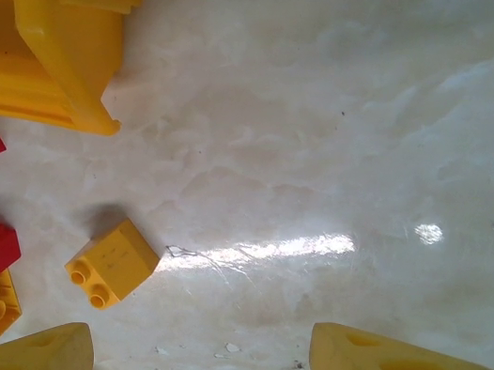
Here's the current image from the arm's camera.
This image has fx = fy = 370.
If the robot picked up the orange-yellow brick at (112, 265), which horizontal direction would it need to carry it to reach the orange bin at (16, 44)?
left
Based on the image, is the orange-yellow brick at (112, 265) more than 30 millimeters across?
yes
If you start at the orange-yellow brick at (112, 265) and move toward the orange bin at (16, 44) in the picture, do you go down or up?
up
